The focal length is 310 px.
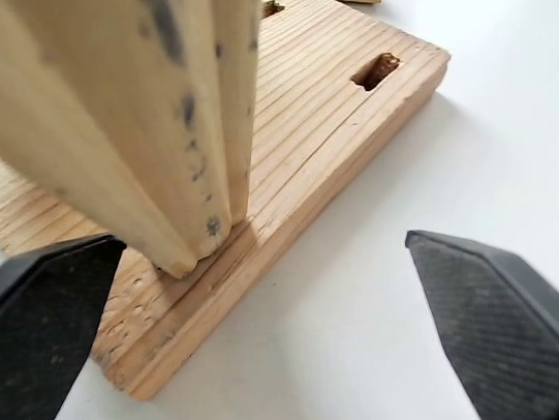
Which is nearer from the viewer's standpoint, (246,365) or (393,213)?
(246,365)

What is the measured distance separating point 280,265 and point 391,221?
0.059 meters

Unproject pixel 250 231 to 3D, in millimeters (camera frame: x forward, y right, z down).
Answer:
(116, -11, 8)

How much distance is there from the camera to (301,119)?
0.438 feet

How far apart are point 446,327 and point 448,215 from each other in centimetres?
9.3

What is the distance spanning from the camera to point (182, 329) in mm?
96

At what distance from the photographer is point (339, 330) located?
4.70 inches

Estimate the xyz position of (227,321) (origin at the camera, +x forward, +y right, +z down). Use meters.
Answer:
(0.117, -0.020, 0.042)

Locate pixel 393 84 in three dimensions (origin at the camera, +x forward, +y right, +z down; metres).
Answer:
(0.160, 0.057, -0.063)

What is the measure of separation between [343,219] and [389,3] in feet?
0.727

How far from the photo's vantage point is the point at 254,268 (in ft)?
0.383

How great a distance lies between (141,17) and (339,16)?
0.191 m

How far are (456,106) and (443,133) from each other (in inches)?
1.17

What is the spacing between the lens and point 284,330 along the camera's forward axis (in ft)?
0.385

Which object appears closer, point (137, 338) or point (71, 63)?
point (71, 63)

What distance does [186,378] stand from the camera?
0.348 feet

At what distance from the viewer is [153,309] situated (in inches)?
3.88

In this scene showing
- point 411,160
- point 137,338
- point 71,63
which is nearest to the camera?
point 71,63

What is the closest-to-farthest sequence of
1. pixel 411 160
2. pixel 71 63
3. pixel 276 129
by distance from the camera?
pixel 71 63, pixel 276 129, pixel 411 160

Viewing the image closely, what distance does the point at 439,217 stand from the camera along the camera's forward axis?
0.154 m

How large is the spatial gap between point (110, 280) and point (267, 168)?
72mm

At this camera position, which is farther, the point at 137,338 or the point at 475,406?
the point at 137,338

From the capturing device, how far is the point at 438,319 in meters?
0.080
